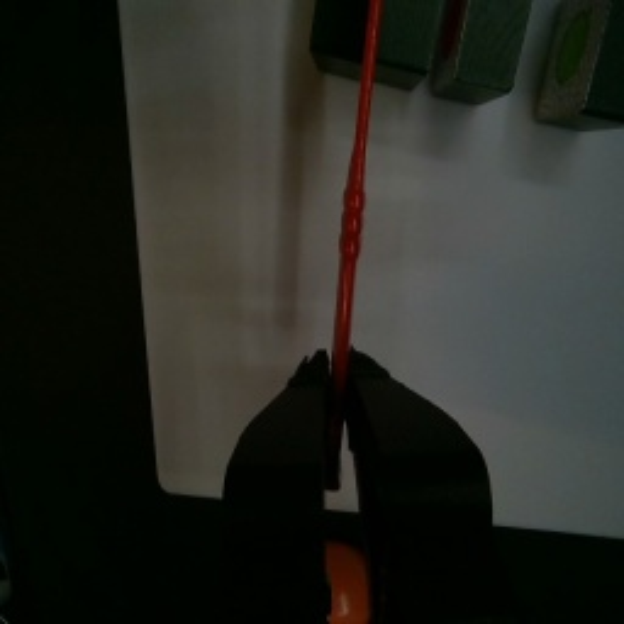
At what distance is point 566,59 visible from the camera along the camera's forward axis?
0.139 meters

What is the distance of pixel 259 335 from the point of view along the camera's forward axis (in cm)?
18.5

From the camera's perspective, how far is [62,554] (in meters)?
0.229

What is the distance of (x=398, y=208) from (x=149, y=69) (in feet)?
0.381

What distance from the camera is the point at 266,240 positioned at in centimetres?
17.4

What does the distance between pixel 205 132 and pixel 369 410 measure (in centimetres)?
12.3

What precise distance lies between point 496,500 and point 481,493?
0.488 feet

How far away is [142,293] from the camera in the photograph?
0.186 m

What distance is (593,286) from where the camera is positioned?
0.168 meters

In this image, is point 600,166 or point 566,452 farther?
point 566,452

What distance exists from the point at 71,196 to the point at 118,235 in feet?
0.082

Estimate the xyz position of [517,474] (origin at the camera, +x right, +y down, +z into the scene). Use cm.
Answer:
(10.3, 6.1, 19.2)

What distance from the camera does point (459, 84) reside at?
5.17 inches

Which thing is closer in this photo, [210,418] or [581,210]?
[581,210]

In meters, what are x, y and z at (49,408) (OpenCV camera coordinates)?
(-0.144, 0.039, 0.206)

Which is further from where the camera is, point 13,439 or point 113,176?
point 13,439

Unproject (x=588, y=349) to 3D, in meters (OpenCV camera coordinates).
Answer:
(0.127, 0.013, 0.174)

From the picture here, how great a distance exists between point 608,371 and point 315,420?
162 millimetres

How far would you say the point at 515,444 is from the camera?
0.619ft

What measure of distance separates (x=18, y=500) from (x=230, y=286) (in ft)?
0.550

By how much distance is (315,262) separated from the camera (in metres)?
0.175
